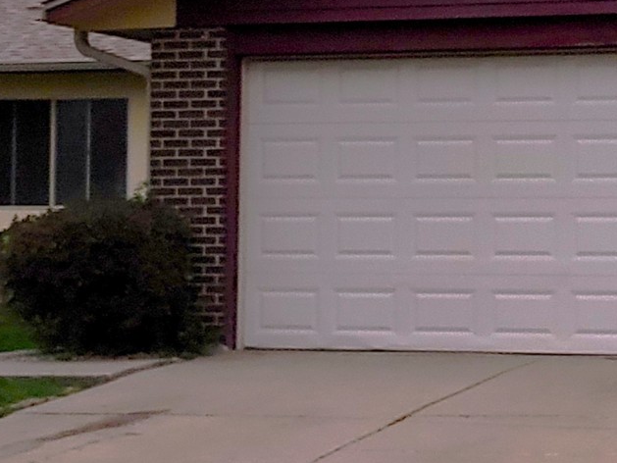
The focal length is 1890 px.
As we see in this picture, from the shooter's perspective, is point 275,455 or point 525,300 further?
point 525,300

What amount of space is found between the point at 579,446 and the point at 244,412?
7.62 ft

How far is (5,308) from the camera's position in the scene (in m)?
14.7

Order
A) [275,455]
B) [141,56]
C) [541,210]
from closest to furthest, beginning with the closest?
[275,455] → [541,210] → [141,56]

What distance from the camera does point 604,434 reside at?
1000 cm

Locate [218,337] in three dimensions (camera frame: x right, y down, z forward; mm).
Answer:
(-666, 792, 14238)

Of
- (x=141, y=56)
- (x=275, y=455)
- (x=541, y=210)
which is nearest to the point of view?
(x=275, y=455)

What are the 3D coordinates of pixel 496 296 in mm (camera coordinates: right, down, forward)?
(1360, 473, 13631)

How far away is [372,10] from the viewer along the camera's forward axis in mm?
13857

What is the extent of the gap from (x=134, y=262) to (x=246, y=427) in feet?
10.0

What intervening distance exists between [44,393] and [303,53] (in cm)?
354

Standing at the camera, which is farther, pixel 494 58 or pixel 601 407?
pixel 494 58

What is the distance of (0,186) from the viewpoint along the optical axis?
20.8m

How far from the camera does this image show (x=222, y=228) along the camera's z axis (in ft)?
46.6

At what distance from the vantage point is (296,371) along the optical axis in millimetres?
12887

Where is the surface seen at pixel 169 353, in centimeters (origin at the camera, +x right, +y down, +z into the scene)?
(-100, 88, 1386)

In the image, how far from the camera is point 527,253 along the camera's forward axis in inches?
533

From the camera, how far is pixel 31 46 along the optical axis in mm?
20738

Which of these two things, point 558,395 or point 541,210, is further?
point 541,210

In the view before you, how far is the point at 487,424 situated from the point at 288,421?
3.83ft

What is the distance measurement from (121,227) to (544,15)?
337cm

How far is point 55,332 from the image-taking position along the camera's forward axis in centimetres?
1368

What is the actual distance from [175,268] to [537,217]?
2.65 metres
